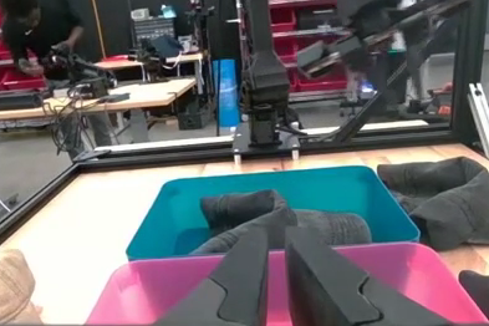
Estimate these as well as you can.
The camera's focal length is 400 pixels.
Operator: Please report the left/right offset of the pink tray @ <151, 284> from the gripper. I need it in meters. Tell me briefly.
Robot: Just about 0.089 m left.
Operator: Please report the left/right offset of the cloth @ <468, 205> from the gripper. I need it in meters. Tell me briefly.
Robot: Just about 0.235 m right.
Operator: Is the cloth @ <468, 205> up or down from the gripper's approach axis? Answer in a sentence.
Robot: It's down in the gripper's frame.
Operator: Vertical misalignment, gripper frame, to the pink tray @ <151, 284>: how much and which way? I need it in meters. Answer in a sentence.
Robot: Go 0.149 m down.
